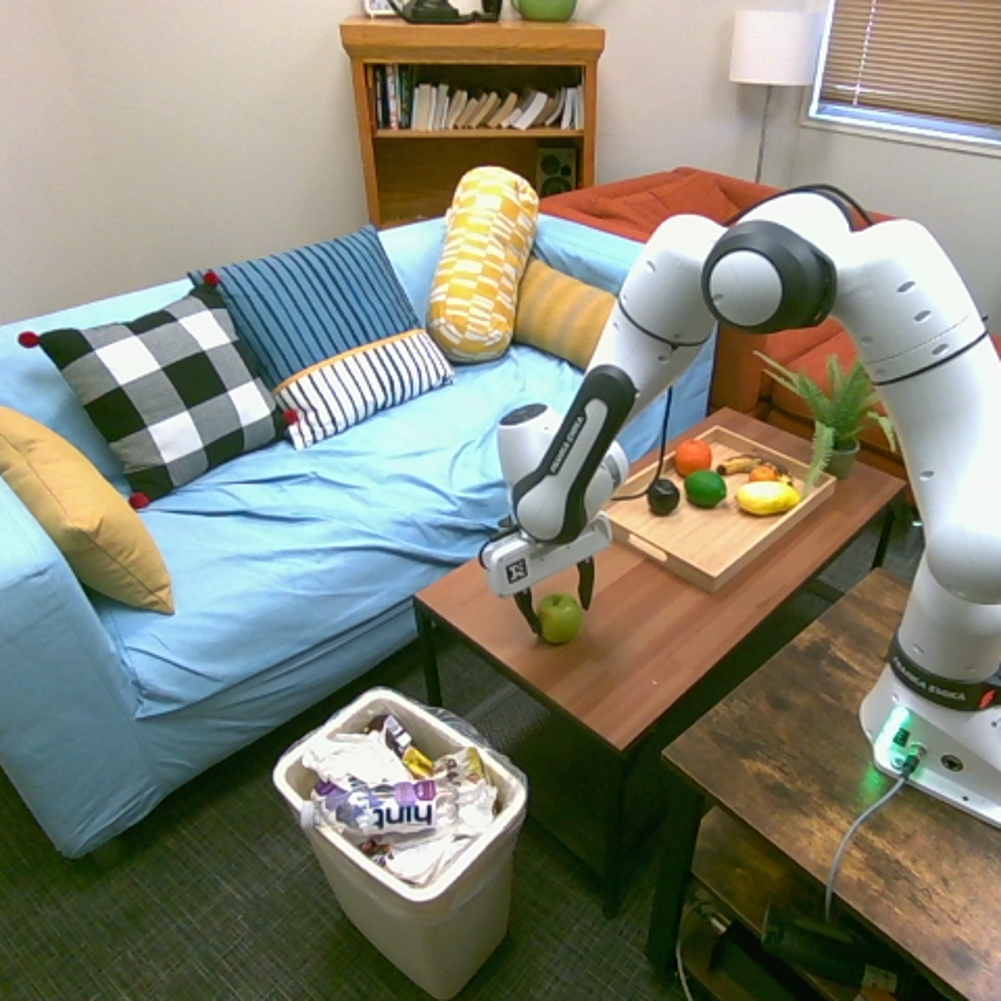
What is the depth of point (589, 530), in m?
1.218
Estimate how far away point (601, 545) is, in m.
1.237
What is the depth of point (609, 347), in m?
0.918
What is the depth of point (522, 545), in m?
1.159
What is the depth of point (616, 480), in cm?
106.9
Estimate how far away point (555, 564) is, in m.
1.202
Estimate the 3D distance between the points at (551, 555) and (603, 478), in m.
0.198
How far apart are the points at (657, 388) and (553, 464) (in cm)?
15.1
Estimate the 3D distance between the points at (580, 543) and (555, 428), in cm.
20.9
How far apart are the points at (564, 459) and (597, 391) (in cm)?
9.6
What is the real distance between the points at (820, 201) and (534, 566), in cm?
61.5
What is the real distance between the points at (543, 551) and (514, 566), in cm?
4.9
